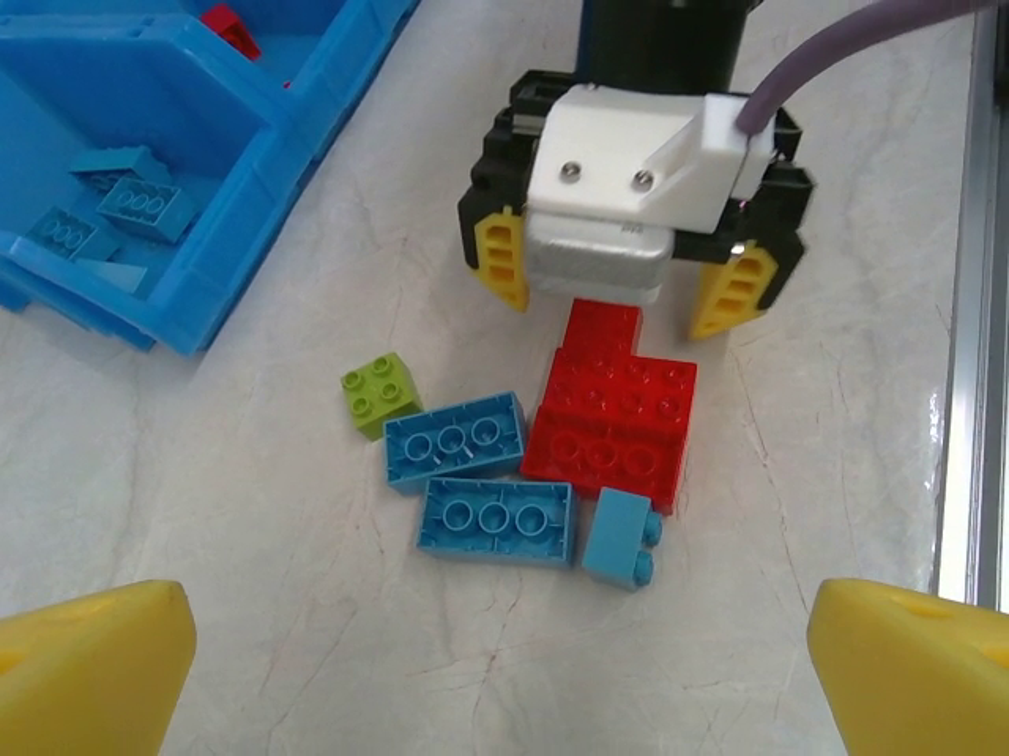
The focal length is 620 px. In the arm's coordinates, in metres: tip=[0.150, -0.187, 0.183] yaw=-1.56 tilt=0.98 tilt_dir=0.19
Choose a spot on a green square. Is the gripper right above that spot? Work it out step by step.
Green square: at (380, 391)
Where the gripper would land: (615, 674)
Error right in the image ≈ -0.097 m
Error up in the image ≈ 0.125 m
Image right, in the arm's axes = (cos(yaw), sin(yaw)) = (cos(-1.56), sin(-1.56)) = (0.011, -1.000)
Image up, in the arm's axes = (-sin(yaw), cos(yaw)) = (1.000, 0.011)
Move = error right × image right + error up × image up = -0.097 × (0.011, -1.000) + 0.125 × (1.000, 0.011) = (0.124, 0.098) m
New position = tip + move = (0.150, -0.187) + (0.124, 0.098) = (0.274, -0.089) m
Length of the move = √(0.124² + 0.098²) = 0.158 m
Lined up (within 0.02 m)? 0.158 ≥ 0.02, so no
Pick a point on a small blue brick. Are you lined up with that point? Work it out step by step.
Small blue brick: at (620, 539)
Where the gripper would land: (615, 674)
Error right in the image ≈ 0.009 m
Error up in the image ≈ 0.044 m
Image right, in the arm's axes = (cos(yaw), sin(yaw)) = (cos(-1.56), sin(-1.56)) = (0.011, -1.000)
Image up, in the arm's axes = (-sin(yaw), cos(yaw)) = (1.000, 0.011)
Move = error right × image right + error up × image up = 0.009 × (0.011, -1.000) + 0.044 × (1.000, 0.011) = (0.044, -0.009) m
New position = tip + move = (0.150, -0.187) + (0.044, -0.009) = (0.194, -0.196) m
Length of the move = √(0.044² + (-0.009)²) = 0.045 m
Lined up (within 0.02 m)? 0.045 ≥ 0.02, so no
